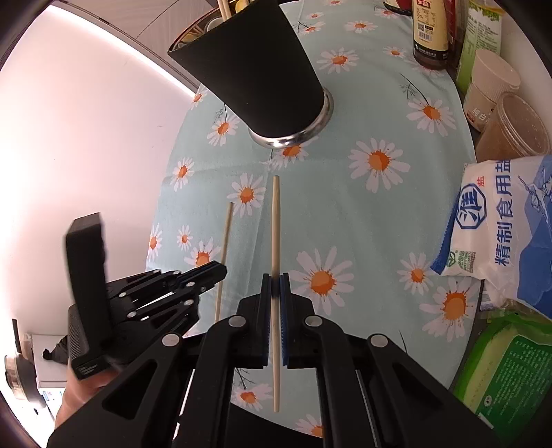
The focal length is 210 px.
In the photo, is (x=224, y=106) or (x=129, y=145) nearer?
(x=224, y=106)

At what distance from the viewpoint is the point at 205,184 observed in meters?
0.292

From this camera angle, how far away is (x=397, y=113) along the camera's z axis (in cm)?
18.4

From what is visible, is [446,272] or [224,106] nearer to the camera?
[446,272]

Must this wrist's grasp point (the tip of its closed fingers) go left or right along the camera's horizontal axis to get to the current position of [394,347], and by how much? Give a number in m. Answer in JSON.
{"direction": "right", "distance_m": 0.043}

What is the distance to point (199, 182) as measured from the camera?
299mm

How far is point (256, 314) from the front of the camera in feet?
0.281

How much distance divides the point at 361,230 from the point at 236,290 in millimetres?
152

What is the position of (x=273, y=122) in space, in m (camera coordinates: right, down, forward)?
(-0.001, -0.116, 0.209)

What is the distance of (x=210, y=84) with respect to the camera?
15.7 cm

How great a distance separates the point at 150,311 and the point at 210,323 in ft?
0.393

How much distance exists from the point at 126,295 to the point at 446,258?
297mm

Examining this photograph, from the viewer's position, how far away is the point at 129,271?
50.76 inches

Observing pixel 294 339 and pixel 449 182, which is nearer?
pixel 294 339

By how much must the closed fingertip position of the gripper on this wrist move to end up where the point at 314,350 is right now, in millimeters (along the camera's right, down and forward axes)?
(14, 9, -60)

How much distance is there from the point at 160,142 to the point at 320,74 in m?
1.507

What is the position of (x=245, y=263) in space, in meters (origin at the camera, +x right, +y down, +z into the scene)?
(-0.033, 0.040, 0.238)

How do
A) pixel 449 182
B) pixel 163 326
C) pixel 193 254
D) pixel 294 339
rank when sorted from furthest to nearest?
pixel 193 254 → pixel 449 182 → pixel 163 326 → pixel 294 339

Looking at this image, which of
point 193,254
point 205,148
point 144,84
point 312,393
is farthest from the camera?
point 144,84

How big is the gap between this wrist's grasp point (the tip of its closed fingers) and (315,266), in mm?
82

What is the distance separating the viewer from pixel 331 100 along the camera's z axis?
223 mm

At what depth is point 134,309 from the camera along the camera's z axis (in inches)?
5.51

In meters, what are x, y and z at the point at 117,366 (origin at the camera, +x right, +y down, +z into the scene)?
(-0.108, 0.095, 0.092)

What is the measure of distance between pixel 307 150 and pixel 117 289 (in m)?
0.254

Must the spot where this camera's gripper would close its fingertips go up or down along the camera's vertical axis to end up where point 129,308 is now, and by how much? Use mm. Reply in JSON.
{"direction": "down", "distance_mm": 31}

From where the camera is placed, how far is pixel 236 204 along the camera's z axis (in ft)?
0.847

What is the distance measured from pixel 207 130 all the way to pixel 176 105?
1484 millimetres
